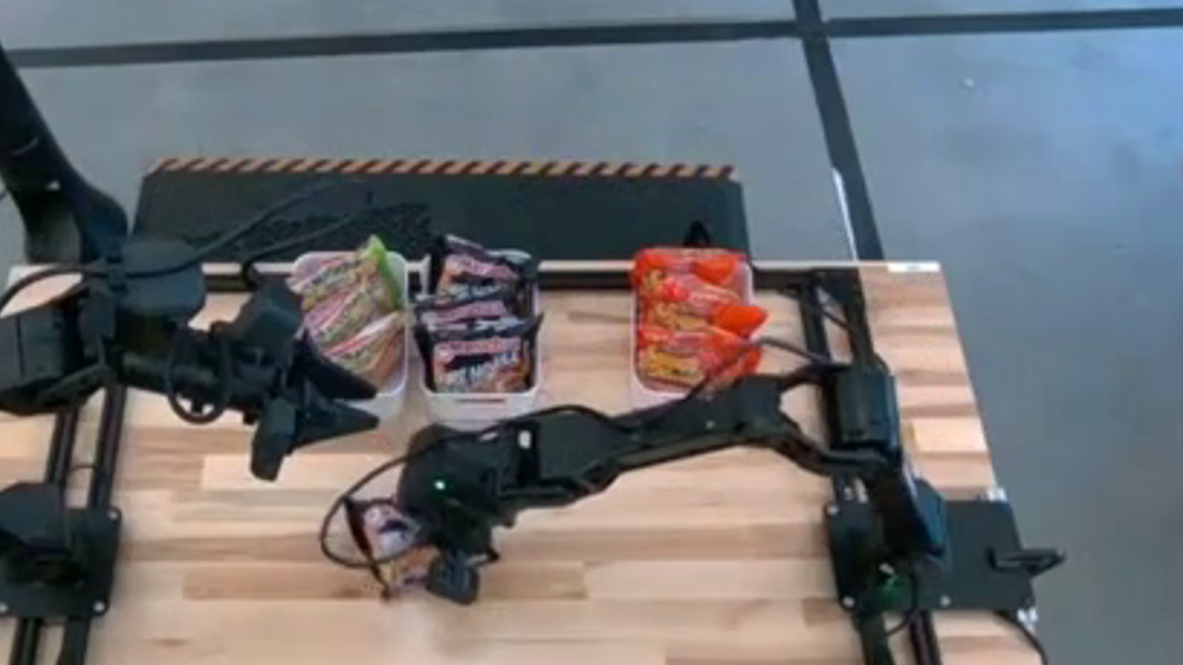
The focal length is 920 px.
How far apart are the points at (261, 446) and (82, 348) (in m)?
0.15
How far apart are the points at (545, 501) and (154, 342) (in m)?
0.36
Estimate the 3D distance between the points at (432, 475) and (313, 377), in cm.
14.0
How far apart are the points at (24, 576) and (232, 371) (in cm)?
39.5
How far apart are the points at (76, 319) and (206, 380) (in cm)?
10.3
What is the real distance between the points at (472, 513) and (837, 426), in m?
0.35
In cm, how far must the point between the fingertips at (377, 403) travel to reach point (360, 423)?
3.1
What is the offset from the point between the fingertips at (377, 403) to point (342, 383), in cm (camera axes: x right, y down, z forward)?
-3.0, -1.7, 0.8
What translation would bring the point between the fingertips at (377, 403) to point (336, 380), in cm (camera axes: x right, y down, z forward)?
-3.5, -2.0, 0.6
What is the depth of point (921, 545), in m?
0.89
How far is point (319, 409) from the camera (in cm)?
72.2
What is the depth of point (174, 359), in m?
0.70
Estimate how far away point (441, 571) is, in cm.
90.5
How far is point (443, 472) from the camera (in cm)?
82.8
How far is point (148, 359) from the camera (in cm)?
69.2
